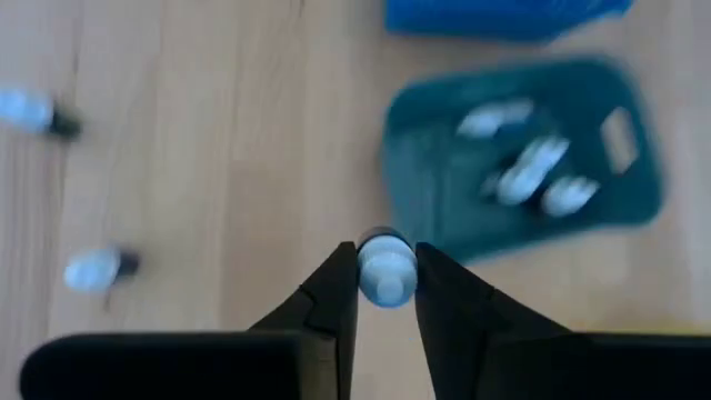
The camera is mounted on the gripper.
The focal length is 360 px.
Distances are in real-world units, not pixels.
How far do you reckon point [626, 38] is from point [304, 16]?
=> 248 mm
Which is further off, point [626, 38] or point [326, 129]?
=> Point [626, 38]
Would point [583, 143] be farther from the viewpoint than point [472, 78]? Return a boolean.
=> True
